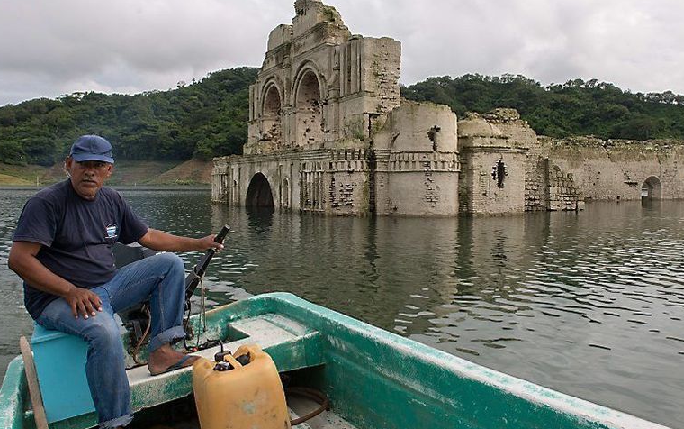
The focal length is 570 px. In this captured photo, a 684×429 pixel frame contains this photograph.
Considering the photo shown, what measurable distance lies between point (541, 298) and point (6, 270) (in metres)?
11.2

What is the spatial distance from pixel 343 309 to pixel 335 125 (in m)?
21.4

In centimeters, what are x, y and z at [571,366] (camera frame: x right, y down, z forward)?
(260, 171, 635)

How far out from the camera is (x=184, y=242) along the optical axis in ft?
14.1

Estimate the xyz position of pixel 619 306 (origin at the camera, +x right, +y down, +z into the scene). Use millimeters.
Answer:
(4397, 1460, 8895)

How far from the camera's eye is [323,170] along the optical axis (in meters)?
25.7

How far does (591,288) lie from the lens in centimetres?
1023

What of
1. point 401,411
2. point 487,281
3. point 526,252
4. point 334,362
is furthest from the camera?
point 526,252

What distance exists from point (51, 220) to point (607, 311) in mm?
7884

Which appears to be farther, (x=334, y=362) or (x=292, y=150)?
(x=292, y=150)

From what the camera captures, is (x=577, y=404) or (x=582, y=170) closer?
(x=577, y=404)

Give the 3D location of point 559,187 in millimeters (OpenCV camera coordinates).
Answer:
(11611, -1468, 30226)

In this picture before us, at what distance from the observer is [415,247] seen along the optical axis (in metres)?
15.7

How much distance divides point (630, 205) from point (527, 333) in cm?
3237

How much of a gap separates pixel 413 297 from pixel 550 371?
3640 mm

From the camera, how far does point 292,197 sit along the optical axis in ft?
92.6

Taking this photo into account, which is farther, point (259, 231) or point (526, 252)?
point (259, 231)

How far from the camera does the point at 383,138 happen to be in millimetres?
25552

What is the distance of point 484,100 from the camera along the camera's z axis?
7092cm

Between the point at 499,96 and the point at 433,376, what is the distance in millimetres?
73613

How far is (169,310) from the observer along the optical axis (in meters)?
4.01

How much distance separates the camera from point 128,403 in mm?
3306

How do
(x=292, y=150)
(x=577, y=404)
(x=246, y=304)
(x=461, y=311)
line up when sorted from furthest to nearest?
(x=292, y=150)
(x=461, y=311)
(x=246, y=304)
(x=577, y=404)
